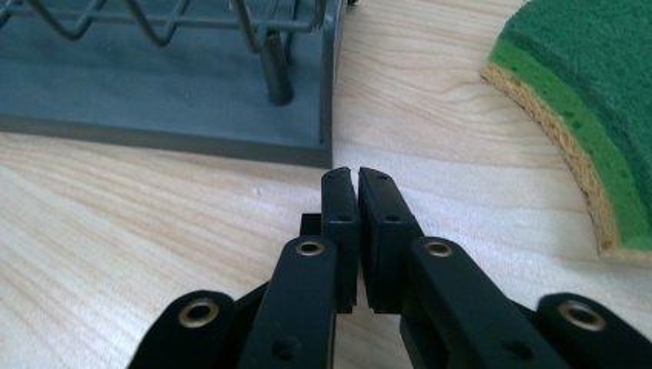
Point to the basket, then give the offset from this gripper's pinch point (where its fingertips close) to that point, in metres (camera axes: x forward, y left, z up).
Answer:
(154, 93), offset (0.010, 0.071, 0.040)

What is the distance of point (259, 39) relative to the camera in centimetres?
8.9

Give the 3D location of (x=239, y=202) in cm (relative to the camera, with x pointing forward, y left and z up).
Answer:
(12.0, 3.1, -0.6)

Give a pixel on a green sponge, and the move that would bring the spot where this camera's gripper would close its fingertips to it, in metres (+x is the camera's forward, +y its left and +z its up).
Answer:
(591,93), offset (-0.008, -0.075, 0.035)

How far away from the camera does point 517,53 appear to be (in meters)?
0.12

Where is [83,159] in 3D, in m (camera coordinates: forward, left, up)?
(0.130, 0.095, 0.010)

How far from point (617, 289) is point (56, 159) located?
0.667 feet

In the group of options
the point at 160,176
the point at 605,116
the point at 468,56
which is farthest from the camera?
the point at 468,56

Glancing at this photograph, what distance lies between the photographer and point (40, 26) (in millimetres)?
132

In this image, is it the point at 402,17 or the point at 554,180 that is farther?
the point at 402,17

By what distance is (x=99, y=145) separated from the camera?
133 millimetres

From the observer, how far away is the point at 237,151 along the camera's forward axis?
0.404 feet

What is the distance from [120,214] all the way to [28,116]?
0.05 metres

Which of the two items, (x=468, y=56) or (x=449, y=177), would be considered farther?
(x=468, y=56)

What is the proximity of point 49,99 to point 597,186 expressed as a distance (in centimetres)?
19.7

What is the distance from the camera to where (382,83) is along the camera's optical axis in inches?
5.53

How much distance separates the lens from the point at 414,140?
0.421ft

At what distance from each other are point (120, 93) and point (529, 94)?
0.15 metres

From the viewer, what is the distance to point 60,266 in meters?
0.11
